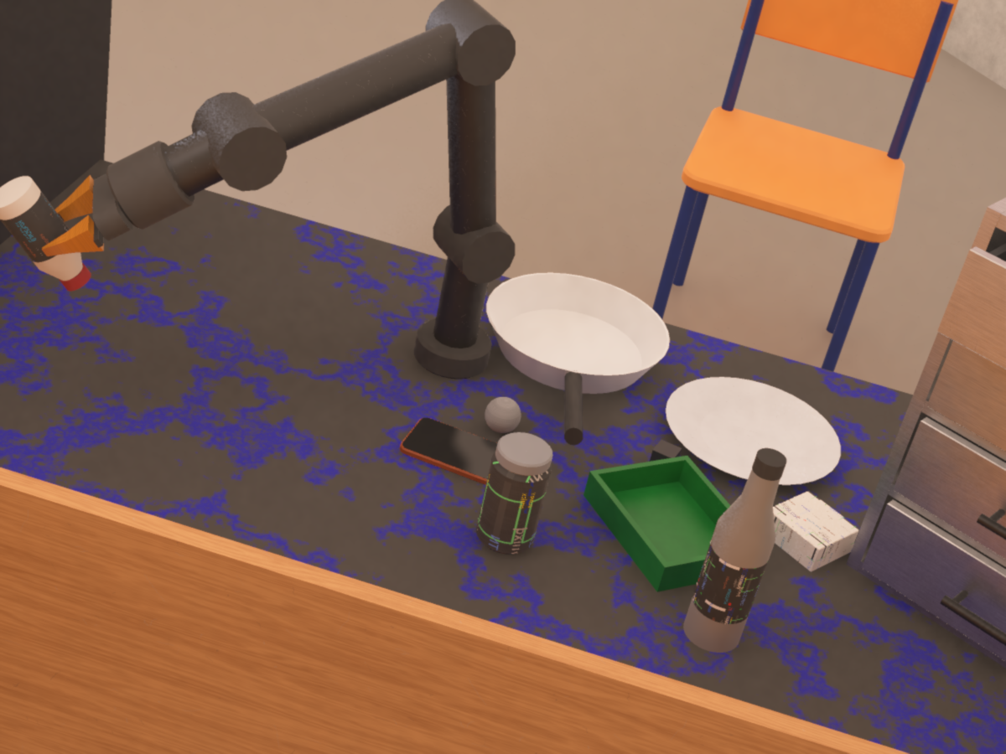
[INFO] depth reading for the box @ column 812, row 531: 1.79 m
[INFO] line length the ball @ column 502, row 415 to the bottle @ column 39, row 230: 0.57 m
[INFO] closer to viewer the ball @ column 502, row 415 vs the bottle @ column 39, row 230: the bottle
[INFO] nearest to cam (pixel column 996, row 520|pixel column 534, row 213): pixel column 996, row 520
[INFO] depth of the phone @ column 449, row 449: 1.83 m
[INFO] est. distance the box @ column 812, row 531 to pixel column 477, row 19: 0.67 m
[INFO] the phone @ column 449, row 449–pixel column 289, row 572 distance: 0.58 m
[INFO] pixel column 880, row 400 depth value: 2.11 m
